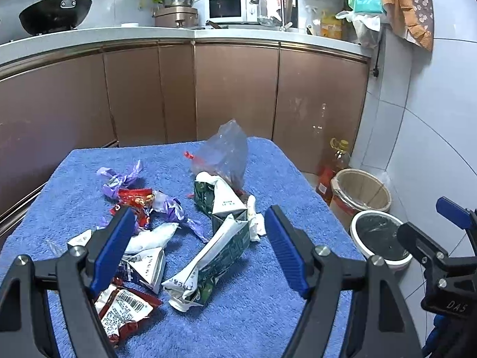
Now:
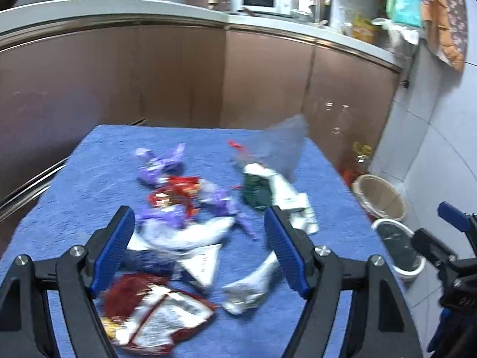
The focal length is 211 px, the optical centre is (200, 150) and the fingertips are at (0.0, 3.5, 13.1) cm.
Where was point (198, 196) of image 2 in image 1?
[153, 206]
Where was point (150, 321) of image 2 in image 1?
[106, 316]
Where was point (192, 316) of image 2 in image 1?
[137, 311]
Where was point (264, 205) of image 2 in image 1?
[211, 210]
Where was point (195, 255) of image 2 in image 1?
[142, 258]
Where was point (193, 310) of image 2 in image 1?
[137, 305]
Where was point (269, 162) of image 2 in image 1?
[222, 168]
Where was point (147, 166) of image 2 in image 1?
[109, 183]
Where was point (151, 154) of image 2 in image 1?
[111, 172]
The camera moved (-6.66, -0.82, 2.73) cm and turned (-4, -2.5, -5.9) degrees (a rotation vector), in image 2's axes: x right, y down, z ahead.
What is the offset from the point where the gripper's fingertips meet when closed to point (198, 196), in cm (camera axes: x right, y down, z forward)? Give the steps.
Same point in image 1: (153, 206)
Lens distortion: too large to triangulate
Depth ≈ 29.8 cm
Right of the camera = (x - centre x) × depth / focal length = (198 - 200) × 29.8 / 211 = -0.3 cm
Down from the camera = (y - centre y) × depth / focal length = (196 - 150) × 29.8 / 211 = 6.5 cm
From the fingertips = (right, down, depth) - fingertips = (-0.3, 6.5, 29.8) - (0.0, 3.5, 13.1) = (-0.3, 3.0, 16.7) cm
Would the fingertips close on that exact spot? no
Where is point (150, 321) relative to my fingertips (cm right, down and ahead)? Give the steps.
Same point in image 1: (106, 316)
Lens distortion: too large to triangulate
Depth ≈ 15.4 cm
Right of the camera ≈ -4.9 cm
Down from the camera ≈ 16.9 cm
From the fingertips = (right, down, depth) - fingertips = (-4.9, 16.9, 15.4) - (0.0, 3.5, 13.1) = (-4.9, 13.4, 2.3) cm
Would the fingertips close on that exact spot? no
